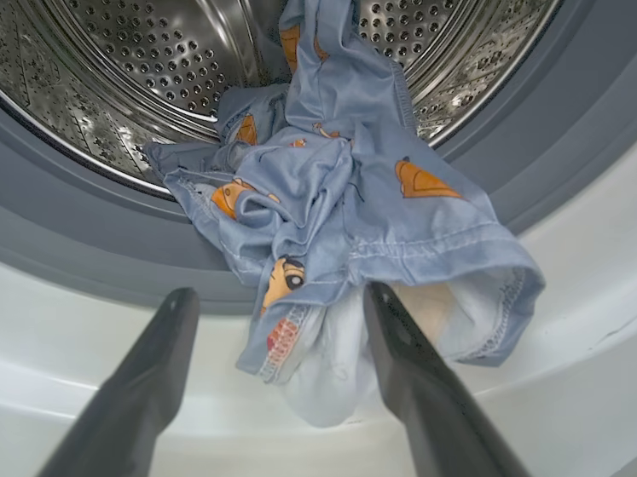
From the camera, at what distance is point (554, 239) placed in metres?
0.180

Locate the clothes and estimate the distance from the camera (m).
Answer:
[344,205], 0.191 m

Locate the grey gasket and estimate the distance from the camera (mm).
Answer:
(3,205), 180 mm

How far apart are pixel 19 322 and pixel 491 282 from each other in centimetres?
20.6

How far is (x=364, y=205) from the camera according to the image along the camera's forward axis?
0.618 ft

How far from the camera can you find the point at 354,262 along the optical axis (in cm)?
16.8

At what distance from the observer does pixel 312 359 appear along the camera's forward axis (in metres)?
0.170

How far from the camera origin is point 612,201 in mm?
169

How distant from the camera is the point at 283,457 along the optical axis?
25.2 cm

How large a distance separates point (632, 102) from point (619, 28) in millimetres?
24

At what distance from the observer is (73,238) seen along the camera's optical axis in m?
0.195

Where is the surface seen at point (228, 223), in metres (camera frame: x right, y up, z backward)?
(-0.041, 0.007, -0.192)

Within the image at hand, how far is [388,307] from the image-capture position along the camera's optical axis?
0.090 metres

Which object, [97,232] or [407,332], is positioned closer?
[407,332]

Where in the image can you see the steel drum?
(131, 26)

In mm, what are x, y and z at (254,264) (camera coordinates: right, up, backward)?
(-28, -12, -186)

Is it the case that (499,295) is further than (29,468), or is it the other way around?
(29,468)

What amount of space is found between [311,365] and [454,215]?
0.268ft

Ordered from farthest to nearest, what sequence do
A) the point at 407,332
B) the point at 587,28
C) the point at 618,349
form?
the point at 618,349, the point at 587,28, the point at 407,332

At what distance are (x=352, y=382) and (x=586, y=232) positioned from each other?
114 millimetres
